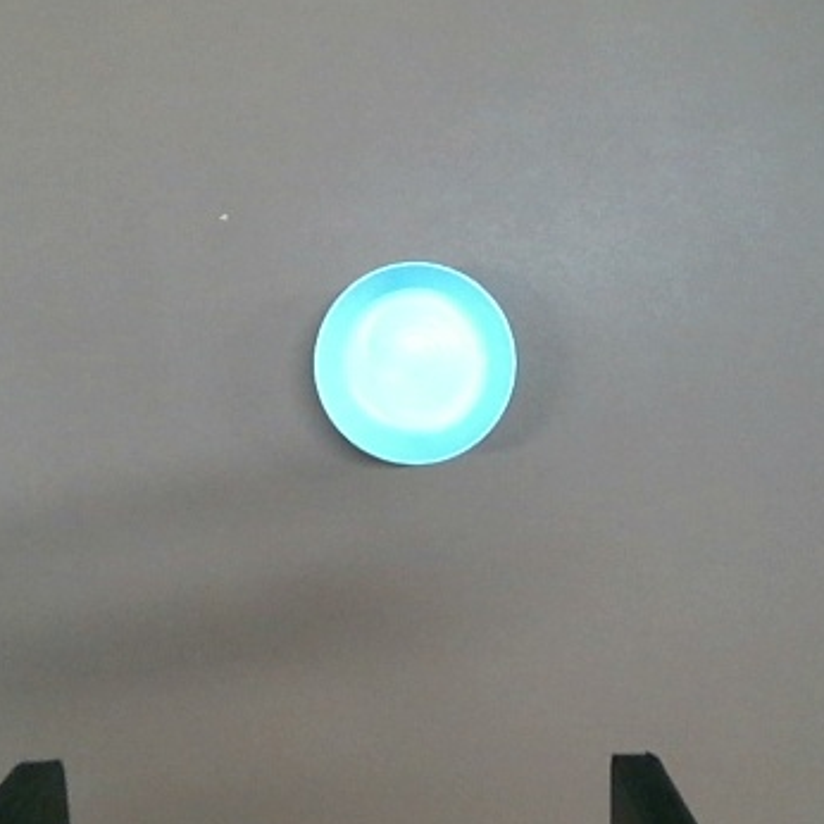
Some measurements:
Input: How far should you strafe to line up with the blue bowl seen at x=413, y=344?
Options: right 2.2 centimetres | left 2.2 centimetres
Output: right 2.2 centimetres
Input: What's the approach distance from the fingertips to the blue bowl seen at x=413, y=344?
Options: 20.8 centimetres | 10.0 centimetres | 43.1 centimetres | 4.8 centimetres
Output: 43.1 centimetres
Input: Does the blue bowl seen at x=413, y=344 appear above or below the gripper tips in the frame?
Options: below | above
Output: above
